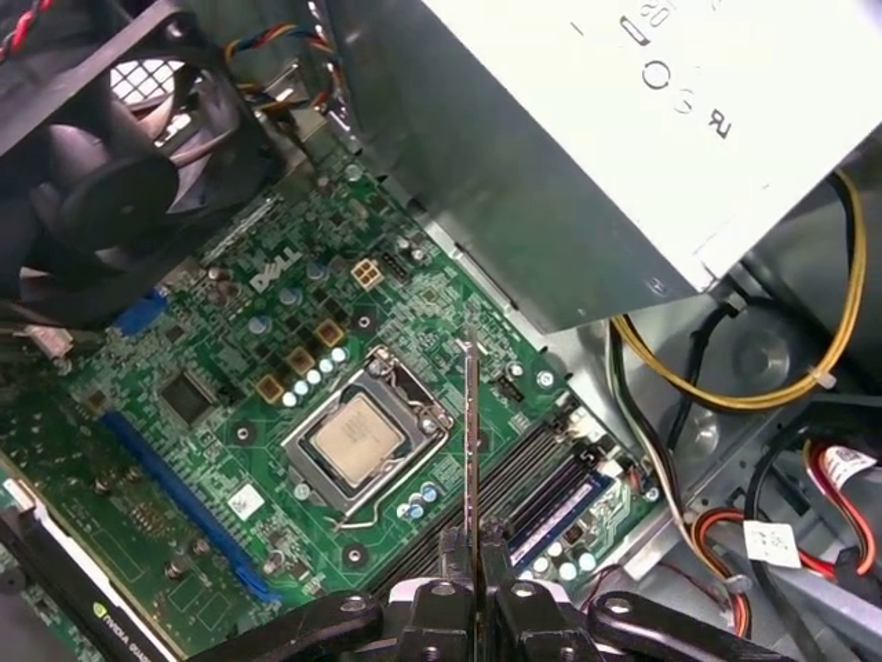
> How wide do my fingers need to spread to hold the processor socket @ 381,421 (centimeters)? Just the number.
4.6
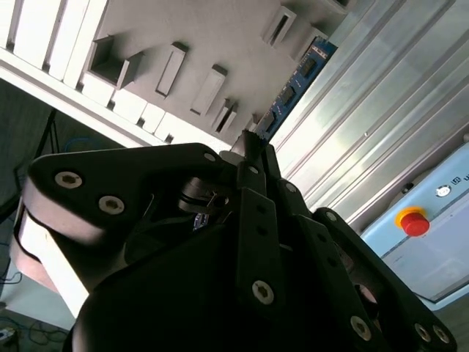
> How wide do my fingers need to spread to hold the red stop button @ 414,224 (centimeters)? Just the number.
3.1
